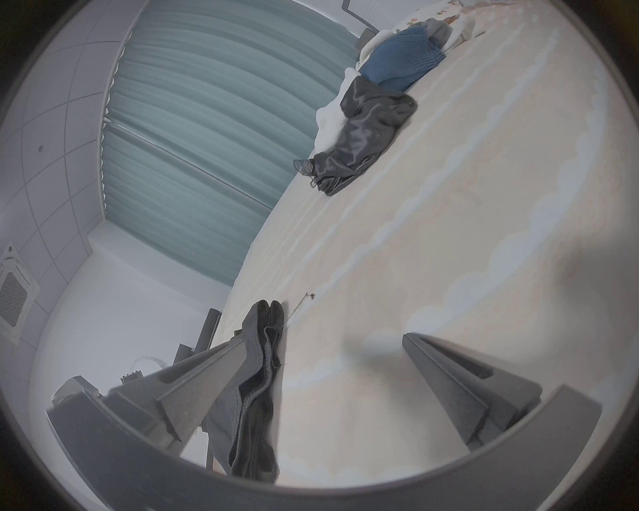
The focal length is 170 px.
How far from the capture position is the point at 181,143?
1186mm

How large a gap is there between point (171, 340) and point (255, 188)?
237.0cm

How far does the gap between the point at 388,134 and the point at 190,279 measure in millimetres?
2916

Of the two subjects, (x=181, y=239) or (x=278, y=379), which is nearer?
(x=278, y=379)

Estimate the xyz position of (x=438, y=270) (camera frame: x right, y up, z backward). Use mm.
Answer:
(65, -8, -82)

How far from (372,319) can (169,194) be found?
7.731 feet

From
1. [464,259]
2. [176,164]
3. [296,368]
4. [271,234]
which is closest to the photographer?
[464,259]

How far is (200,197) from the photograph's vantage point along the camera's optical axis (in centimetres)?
158.3

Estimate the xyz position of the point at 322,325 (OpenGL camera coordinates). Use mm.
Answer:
(3, -62, -148)

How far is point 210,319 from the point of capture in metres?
2.142

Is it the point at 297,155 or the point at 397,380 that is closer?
the point at 397,380

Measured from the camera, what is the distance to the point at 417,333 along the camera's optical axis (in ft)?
0.252

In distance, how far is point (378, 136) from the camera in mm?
182

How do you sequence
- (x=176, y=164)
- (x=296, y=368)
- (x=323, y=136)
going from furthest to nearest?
(x=176, y=164) > (x=323, y=136) > (x=296, y=368)

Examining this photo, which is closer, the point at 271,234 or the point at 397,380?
the point at 397,380

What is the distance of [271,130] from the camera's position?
1.229m

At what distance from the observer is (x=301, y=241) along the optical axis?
0.311 metres

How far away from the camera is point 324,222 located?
0.257 m

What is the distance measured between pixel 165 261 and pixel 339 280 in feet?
9.918

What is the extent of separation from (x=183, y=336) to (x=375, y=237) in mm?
2956

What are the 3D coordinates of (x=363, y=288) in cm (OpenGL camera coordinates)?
(3.4, -2.5, -12.7)

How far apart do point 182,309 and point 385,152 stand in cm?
309.1

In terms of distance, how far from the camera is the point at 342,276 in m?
0.157
